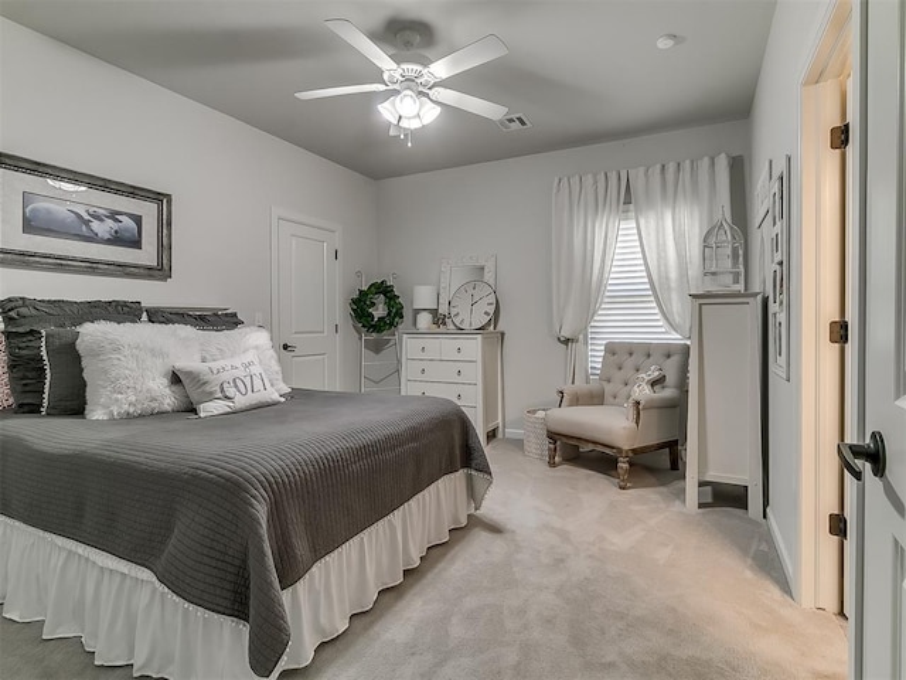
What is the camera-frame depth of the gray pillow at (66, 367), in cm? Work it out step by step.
Edges: (63, 328), (63, 416)
Real size across the line of sight ≈ 39.7 cm
Apparent size = 416 − 328 = 88 px
Focal length ≈ 500 px
Depth = focal length × real size / apparent size = 500 × 39.7 / 88 = 225.6 cm
